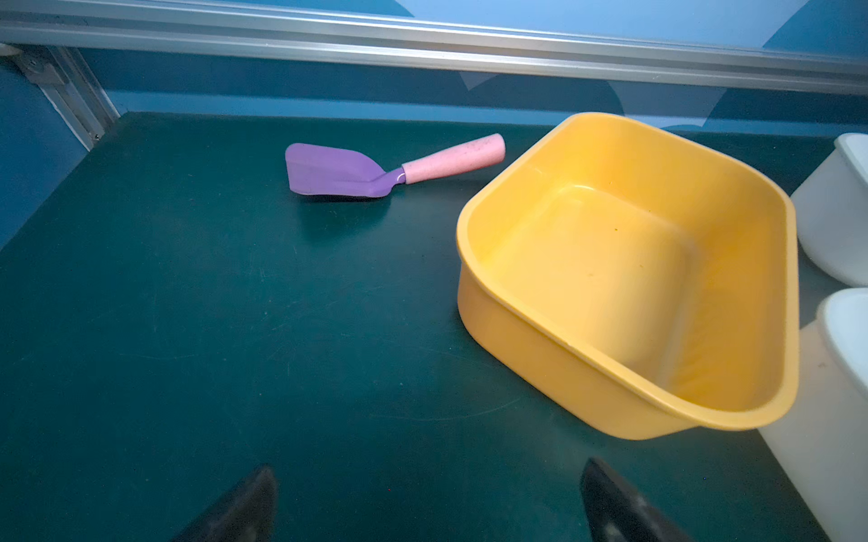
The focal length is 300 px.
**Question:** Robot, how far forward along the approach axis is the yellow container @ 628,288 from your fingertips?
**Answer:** About 5.6 in along the axis.

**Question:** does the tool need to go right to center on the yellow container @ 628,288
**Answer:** yes

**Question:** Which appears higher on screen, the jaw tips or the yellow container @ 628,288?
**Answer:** The yellow container @ 628,288 is higher in the picture.

